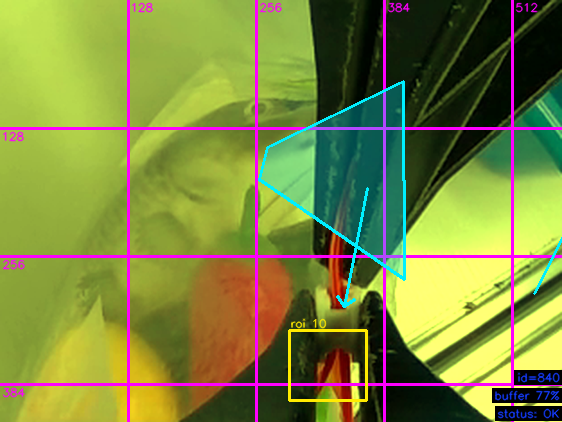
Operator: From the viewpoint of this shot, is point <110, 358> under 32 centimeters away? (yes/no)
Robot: Yes.
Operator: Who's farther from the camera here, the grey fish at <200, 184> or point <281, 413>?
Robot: The grey fish at <200, 184>.
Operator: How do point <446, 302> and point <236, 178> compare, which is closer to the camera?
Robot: Point <236, 178>.
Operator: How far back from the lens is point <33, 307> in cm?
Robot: 37.8 centimeters.
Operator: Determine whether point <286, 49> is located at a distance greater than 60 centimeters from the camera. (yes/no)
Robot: No.
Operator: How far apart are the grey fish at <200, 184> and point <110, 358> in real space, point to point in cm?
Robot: 6.9 centimeters.
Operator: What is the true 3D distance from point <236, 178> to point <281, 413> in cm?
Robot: 17.4 centimeters.
